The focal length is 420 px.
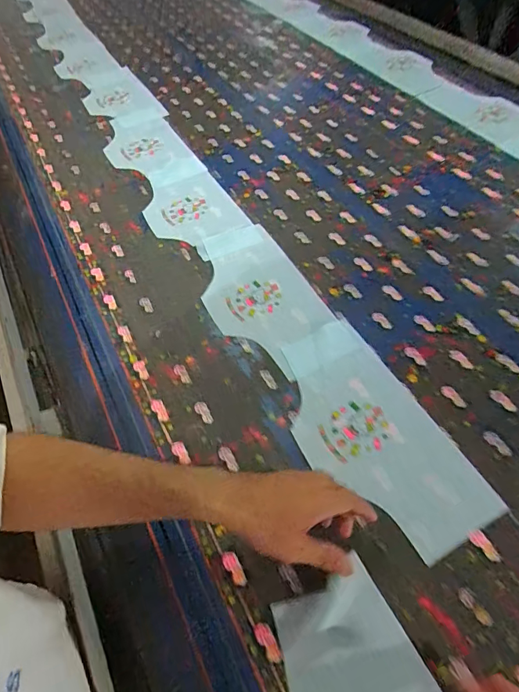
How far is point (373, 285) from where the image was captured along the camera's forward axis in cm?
70.2

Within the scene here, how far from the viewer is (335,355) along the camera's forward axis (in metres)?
0.622

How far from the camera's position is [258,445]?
1.790 feet

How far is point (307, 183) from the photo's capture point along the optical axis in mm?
887

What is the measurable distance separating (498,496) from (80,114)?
1233 millimetres

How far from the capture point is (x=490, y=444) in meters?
0.538

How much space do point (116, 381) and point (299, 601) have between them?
382 millimetres

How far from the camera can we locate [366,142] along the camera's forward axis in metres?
0.967

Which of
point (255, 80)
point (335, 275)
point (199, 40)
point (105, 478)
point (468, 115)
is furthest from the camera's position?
point (199, 40)

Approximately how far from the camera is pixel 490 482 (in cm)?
50.9

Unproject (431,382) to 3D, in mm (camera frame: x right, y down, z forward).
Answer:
(241, 51, 591)

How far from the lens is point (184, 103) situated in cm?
117.4

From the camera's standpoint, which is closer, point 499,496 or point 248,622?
point 248,622

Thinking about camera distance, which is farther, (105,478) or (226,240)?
(226,240)

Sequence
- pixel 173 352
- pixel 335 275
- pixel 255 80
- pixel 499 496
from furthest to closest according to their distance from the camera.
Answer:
pixel 255 80, pixel 335 275, pixel 173 352, pixel 499 496

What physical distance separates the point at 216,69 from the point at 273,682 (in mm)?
1423

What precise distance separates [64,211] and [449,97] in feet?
3.204

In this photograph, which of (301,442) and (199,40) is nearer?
(301,442)

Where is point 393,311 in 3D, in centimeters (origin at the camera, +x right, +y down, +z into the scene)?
(21.3, -5.5, 66.9)

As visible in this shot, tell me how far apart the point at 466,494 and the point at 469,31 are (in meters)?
2.294

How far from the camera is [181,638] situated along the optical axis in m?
0.445

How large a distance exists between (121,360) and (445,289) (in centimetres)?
52.6

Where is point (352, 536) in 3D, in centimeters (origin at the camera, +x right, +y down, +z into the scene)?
(10.4, 21.4, 47.4)
